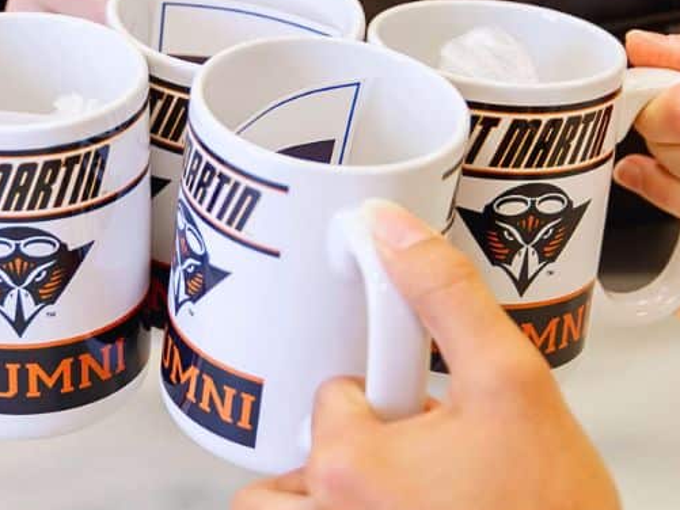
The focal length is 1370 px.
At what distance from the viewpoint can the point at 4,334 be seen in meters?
0.51

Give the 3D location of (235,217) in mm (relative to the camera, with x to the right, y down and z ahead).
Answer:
(-37, -13, 478)

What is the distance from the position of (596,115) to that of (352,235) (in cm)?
15

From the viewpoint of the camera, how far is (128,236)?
1.74ft

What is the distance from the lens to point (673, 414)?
73 centimetres

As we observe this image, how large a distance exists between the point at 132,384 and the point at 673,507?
0.90 feet

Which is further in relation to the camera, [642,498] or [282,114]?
[642,498]

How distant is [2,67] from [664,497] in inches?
14.7

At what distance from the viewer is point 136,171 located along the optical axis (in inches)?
20.6

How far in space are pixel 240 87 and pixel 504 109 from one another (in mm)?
104

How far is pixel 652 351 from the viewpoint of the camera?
782mm

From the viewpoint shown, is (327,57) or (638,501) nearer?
(327,57)

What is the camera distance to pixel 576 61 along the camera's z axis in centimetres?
62

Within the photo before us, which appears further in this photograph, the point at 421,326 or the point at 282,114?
the point at 282,114

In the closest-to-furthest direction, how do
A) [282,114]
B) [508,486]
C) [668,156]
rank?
[508,486]
[282,114]
[668,156]

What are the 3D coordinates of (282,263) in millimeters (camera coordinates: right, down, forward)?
(-20, 3, 474)

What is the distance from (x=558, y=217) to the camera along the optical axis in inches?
22.2

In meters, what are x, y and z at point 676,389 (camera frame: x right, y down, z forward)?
(0.18, 0.07, 0.76)

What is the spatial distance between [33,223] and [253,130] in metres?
0.09

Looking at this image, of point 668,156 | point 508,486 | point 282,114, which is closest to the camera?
point 508,486

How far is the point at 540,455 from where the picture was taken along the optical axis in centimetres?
45

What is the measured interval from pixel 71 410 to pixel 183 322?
6 cm

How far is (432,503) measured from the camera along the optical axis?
44cm
